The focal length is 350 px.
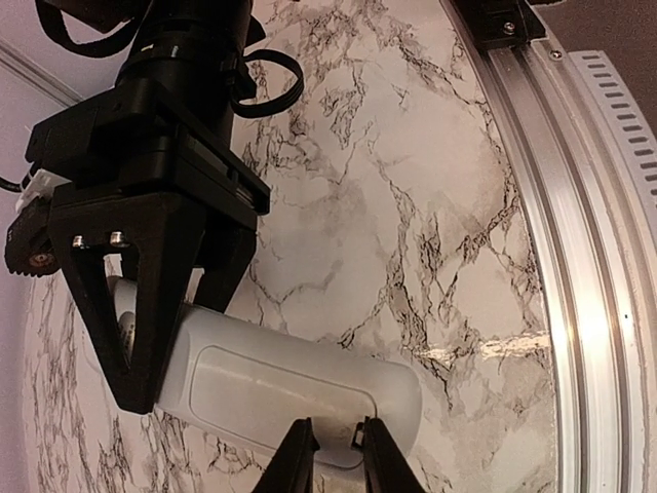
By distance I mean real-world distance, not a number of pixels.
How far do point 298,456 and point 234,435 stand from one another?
0.04 meters

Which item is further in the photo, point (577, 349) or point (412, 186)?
point (412, 186)

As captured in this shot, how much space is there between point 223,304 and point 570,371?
0.635 feet

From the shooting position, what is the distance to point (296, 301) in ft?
0.80

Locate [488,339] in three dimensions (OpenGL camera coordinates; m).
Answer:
(0.092, -0.051, -0.190)

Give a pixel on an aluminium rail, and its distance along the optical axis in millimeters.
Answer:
[575,205], 189 millimeters

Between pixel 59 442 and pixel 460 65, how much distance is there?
63.4 cm

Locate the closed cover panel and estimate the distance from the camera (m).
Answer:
(277,385), 0.098 m

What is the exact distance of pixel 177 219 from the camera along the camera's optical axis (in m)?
0.10

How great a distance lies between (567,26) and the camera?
221 mm

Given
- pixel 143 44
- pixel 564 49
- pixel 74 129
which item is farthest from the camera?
pixel 564 49

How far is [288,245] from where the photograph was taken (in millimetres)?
260

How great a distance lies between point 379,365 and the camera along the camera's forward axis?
0.331ft

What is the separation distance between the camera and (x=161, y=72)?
4.33 inches

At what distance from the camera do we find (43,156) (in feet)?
0.27

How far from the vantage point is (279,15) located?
14.57 inches

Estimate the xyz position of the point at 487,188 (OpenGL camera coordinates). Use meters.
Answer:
(0.103, 0.044, -0.216)

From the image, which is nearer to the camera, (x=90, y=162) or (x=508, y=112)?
(x=90, y=162)

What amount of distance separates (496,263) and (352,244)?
0.320 ft
